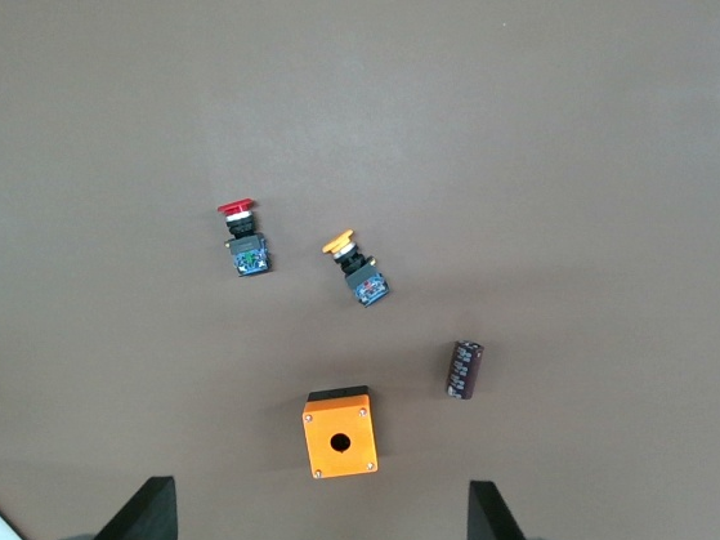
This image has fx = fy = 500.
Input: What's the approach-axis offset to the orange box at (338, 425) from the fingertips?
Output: 35.5 centimeters.
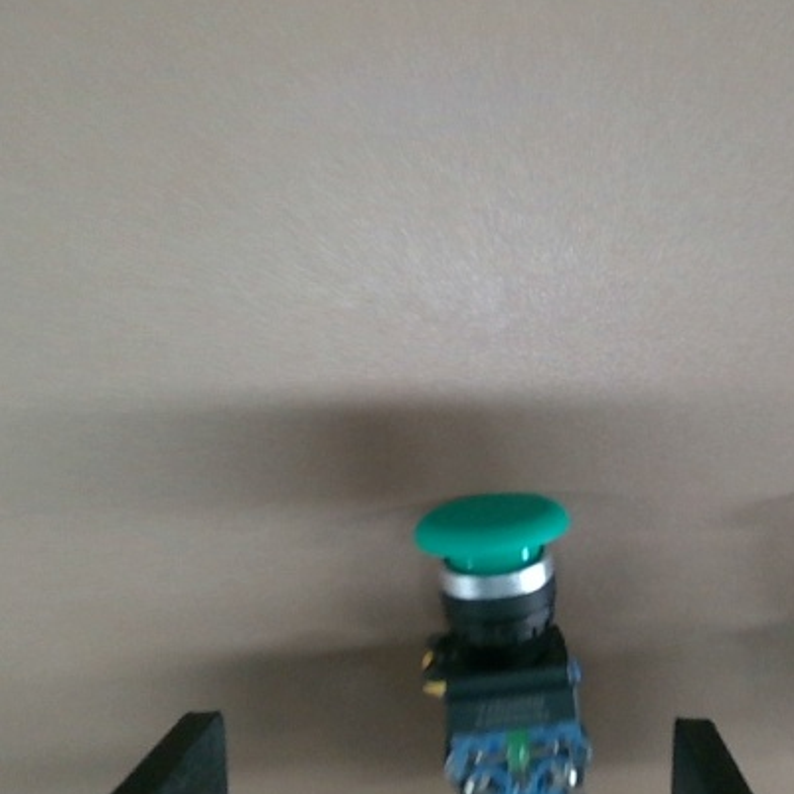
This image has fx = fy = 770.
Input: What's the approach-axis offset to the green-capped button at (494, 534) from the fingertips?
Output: 3.4 centimeters.
